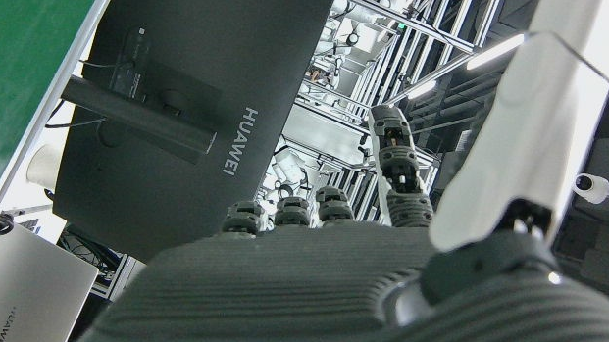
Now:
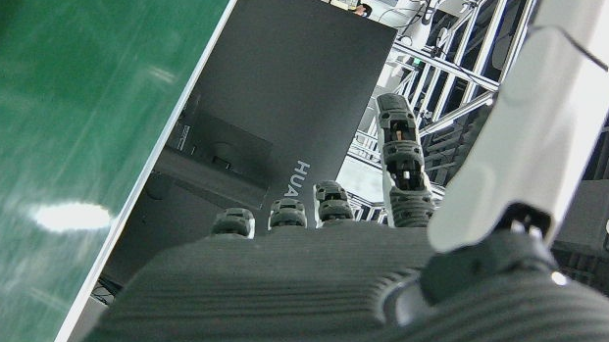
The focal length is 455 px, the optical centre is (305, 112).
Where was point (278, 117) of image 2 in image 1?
[226, 64]
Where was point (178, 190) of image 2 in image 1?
[132, 138]
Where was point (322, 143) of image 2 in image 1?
[270, 90]
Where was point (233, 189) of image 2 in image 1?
[180, 133]
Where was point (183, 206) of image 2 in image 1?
[137, 153]
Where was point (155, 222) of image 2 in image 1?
[110, 170]
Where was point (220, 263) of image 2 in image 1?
on the gripper
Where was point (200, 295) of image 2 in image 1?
on the gripper
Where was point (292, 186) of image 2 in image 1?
[241, 132]
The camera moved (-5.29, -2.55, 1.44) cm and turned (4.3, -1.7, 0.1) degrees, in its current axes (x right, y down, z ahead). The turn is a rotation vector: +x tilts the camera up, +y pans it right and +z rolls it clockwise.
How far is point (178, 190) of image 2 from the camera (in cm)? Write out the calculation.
In image 1: (132, 138)
Lens distortion: small
Without the rotation = (132, 138) rotated by (-4.3, 1.7, -0.1) degrees = (146, 172)
Shift in x = 146 - 178 = -32 px
Pixels from centre = 146 - 305 = -159 px
Depth = (focal length * move right - pixels from centre * move ahead) / shift = (455 * (-5.29) - (-159) * 1.44) / (-32) = (-2406.95 - (-228.96)) / (-32) = -2177.99 / (-32) = 68.1 cm
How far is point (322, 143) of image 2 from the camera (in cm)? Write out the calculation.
In image 1: (270, 90)
Lens distortion: small
Without the rotation = (270, 90) rotated by (-4.3, 1.7, -0.1) degrees = (284, 124)
Shift in x = 284 - 322 = -38 px
Pixels from centre = 284 - 305 = -21 px
Depth = (focal length * move right - pixels from centre * move ahead) / shift = (455 * (-5.29) - (-21) * 1.44) / (-38) = (-2406.95 - (-30.24)) / (-38) = -2376.71 / (-38) = 62.5 cm
